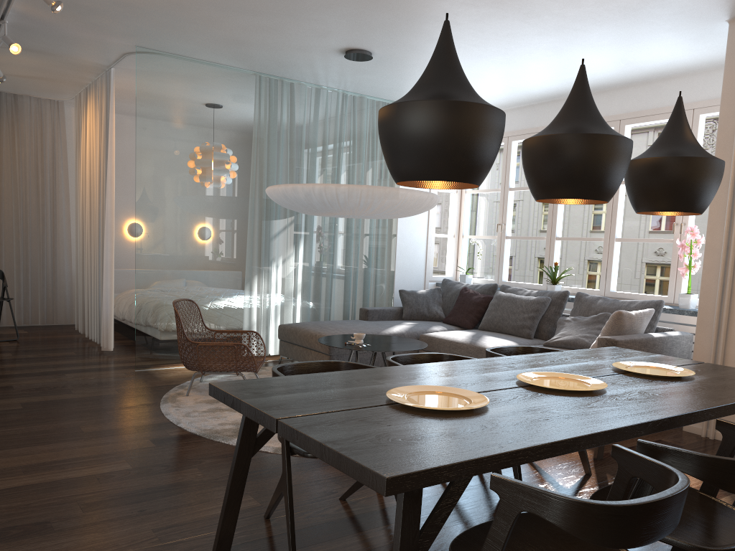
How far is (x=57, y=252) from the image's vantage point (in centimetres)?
791

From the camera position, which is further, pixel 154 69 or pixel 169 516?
pixel 154 69

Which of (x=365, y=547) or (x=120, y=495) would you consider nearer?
(x=365, y=547)

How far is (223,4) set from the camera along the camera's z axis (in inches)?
176

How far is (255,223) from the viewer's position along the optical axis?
622 centimetres

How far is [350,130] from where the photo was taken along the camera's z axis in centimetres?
678

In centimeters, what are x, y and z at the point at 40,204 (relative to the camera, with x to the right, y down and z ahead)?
(-395, -85, 776)

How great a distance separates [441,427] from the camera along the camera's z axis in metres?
1.85

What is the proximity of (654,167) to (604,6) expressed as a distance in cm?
191

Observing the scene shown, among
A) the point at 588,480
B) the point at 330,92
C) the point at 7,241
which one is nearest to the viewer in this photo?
the point at 588,480

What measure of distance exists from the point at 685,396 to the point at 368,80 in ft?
15.3

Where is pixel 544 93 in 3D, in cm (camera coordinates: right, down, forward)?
(176, -180, 646)

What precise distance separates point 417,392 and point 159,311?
13.2ft

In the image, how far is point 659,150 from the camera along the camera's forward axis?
282cm

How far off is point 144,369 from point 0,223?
3.29 m

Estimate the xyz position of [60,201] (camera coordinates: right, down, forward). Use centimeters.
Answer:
(-377, -91, 790)

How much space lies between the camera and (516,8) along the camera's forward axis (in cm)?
430

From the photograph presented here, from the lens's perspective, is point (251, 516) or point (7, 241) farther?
point (7, 241)

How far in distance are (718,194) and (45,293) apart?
7.28 m

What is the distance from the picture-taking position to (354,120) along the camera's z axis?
680cm

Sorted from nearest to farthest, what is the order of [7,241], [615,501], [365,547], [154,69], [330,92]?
[615,501] → [365,547] → [154,69] → [330,92] → [7,241]

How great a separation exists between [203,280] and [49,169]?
3.30 meters

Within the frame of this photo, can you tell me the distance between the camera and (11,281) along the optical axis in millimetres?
7663
